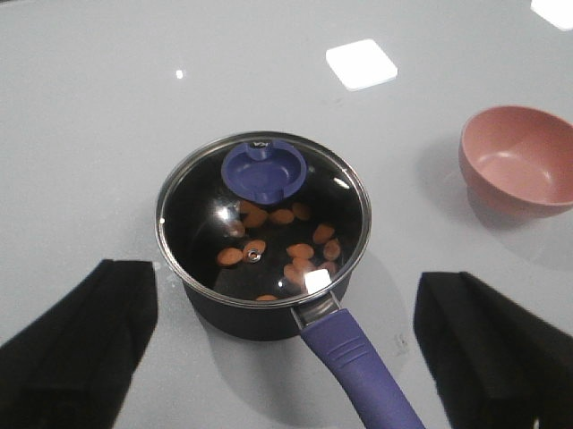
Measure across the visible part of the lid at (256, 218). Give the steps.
Physical size ≈ 16.7 cm
Opposite edges: (157, 218), (369, 218)
Size in the image = 369 − 157 = 212 px
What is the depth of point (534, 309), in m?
0.398
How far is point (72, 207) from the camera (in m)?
0.454
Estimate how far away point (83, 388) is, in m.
0.070
